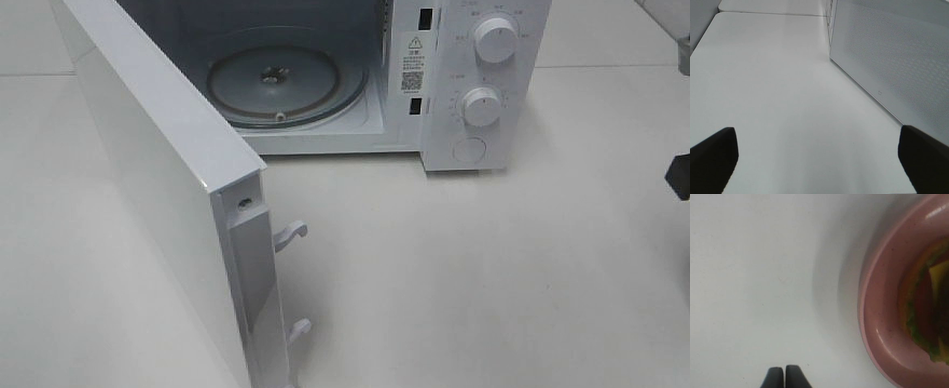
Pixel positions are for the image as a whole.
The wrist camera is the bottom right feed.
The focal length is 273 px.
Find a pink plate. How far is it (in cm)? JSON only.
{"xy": [877, 319], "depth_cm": 25.0}
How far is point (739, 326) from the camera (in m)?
0.249
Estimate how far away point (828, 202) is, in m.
0.227
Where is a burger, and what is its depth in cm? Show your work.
Pixel: (929, 303)
Opposite edges: (925, 249), (925, 351)
Size in the image = 351 - 249 = 102 px
Real size ≈ 8.9 cm
Depth = focal length * real size / size in the image = 273 * 8.9 / 102 = 23.8 cm
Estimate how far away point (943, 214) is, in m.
0.224
